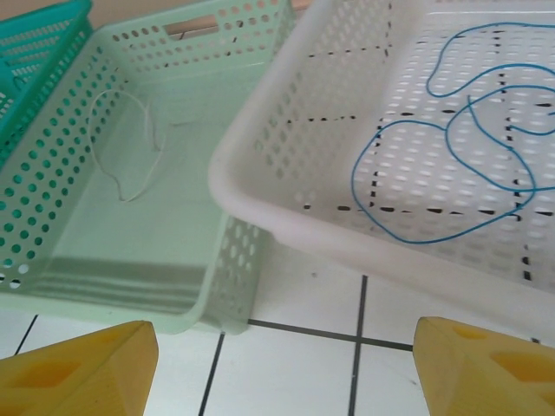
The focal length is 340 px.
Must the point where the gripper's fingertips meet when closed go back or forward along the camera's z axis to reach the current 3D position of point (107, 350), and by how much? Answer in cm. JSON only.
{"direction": "back", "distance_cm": 2.0}

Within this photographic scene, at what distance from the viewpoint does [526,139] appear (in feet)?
0.837

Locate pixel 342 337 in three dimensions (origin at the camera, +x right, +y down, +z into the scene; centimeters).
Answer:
(4.4, 8.5, 23.0)

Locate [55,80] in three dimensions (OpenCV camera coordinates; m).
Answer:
(-0.236, -0.140, 0.362)

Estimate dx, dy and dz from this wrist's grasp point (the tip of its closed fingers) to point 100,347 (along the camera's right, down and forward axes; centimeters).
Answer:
(-4.1, -0.4, -1.9)

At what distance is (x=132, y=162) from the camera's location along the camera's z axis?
1.280ft

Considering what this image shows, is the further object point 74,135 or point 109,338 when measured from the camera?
point 74,135

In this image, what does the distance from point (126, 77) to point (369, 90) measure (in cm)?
32.4

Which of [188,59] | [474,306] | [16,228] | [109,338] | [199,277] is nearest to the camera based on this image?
[109,338]

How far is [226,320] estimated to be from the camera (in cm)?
21.8

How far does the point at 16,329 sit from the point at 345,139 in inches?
13.83

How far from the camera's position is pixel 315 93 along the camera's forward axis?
25.4cm

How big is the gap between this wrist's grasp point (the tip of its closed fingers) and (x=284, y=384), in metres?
0.156

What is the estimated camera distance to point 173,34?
401 mm

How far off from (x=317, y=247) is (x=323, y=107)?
14.5cm

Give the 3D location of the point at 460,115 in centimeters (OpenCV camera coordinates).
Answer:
(15.3, -8.0, 28.4)

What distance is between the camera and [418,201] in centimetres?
25.8

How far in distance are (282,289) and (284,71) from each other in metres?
0.156

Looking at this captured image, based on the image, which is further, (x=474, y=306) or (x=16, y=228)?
(x=16, y=228)

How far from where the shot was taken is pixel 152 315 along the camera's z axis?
0.614 feet

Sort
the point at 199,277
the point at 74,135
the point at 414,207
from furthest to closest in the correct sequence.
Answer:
the point at 74,135 → the point at 199,277 → the point at 414,207

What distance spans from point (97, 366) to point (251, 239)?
0.630 ft

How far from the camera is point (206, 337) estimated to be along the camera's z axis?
26.0cm

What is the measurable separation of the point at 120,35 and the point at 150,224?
248 mm

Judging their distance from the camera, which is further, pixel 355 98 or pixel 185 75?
pixel 185 75

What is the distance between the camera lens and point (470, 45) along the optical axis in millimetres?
318

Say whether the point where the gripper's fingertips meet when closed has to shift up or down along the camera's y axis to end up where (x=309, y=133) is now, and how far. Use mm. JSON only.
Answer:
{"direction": "up", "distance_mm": 92}
